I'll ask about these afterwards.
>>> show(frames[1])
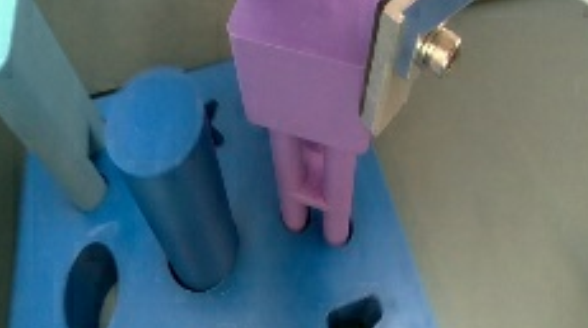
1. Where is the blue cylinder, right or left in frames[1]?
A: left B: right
A: left
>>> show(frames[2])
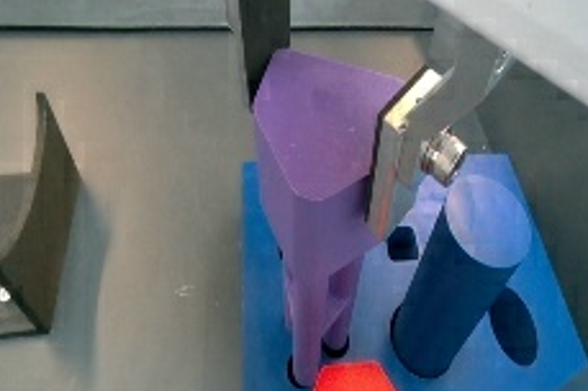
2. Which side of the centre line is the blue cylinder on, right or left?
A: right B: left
A: right
